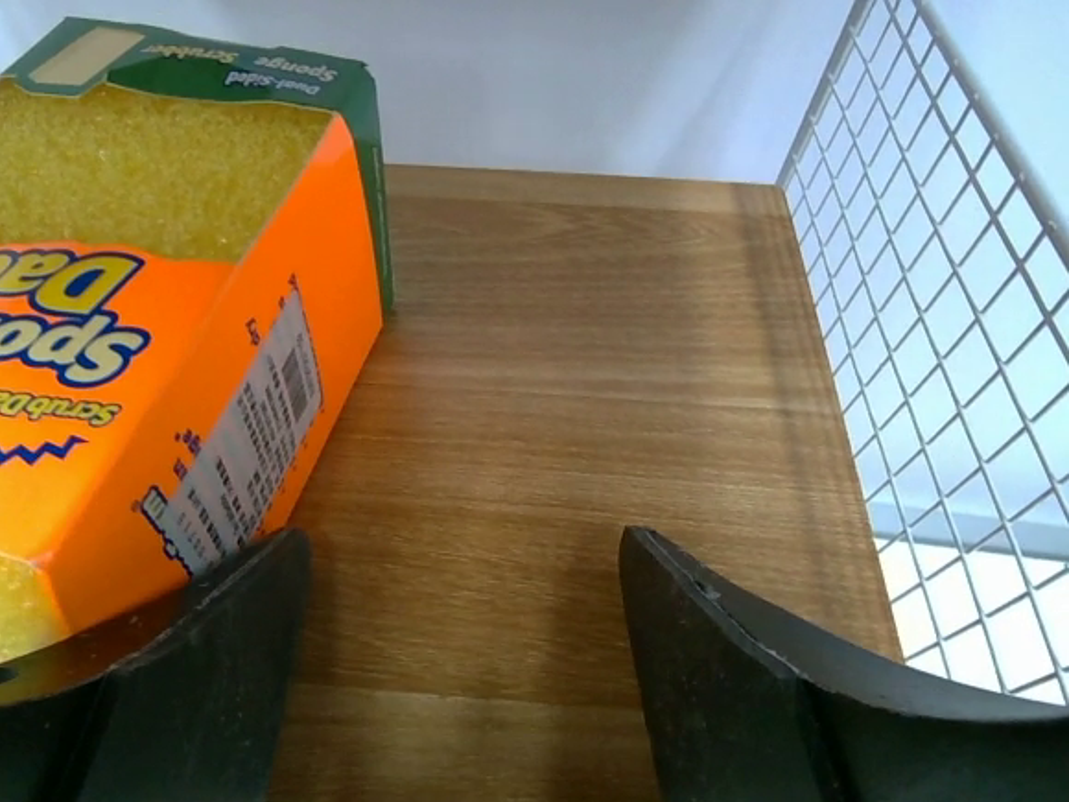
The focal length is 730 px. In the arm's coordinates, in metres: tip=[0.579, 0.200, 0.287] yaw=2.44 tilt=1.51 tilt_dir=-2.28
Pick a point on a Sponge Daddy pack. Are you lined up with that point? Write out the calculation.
Sponge Daddy pack: at (128, 351)
Going straight down, the gripper lands at: (460, 555)
Error right in the picture: about -0.047 m
Error up in the picture: about -0.002 m
Picture right, in the arm's axes = (cos(yaw), sin(yaw)) = (cos(2.44), sin(2.44)) = (-0.764, 0.645)
Picture up, in the arm's axes = (-sin(yaw), cos(yaw)) = (-0.645, -0.764)
Move = error right * picture right + error up * picture up = -0.047 * (-0.764, 0.645) + (-0.002) * (-0.645, -0.764) = (0.037, -0.029) m
Target = tip + move = (0.579, 0.200) + (0.037, -0.029) = (0.616, 0.171) m
Length of the move = sqrt(0.037^2 + (-0.029)^2) = 0.047 m
Lined up (within 0.02 m)? 0.047 >= 0.02, so no
